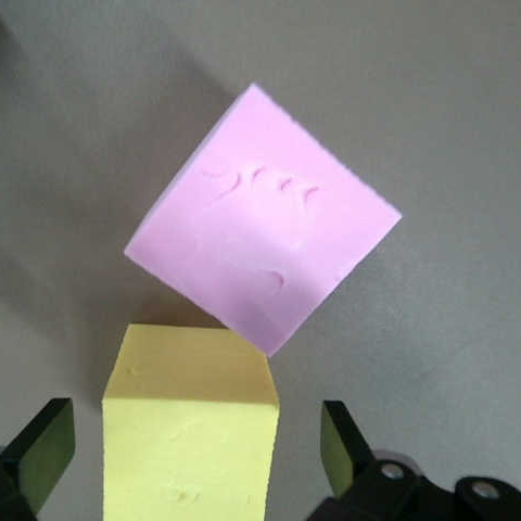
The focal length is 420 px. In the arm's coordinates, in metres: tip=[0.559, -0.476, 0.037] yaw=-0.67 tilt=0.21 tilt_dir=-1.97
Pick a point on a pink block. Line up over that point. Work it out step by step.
Pink block: pixel (262, 223)
Going straight down, the gripper lands at: (197, 424)
Error right in the image: about 0.022 m
Error up in the image: about 0.083 m
Image right, in the arm's axes = (cos(yaw), sin(yaw)) = (cos(-0.67), sin(-0.67)) = (0.784, -0.621)
Image up, in the arm's axes = (-sin(yaw), cos(yaw)) = (0.621, 0.784)
Move = error right * image right + error up * image up = 0.022 * (0.784, -0.621) + 0.083 * (0.621, 0.784) = (0.069, 0.051) m
Goal = tip + move = (0.559, -0.476) + (0.069, 0.051) = (0.628, -0.425) m
Length of the move = sqrt(0.069^2 + 0.051^2) = 0.086 m
Lined up before the move (within 0.02 m)? 0.086 >= 0.02, so no
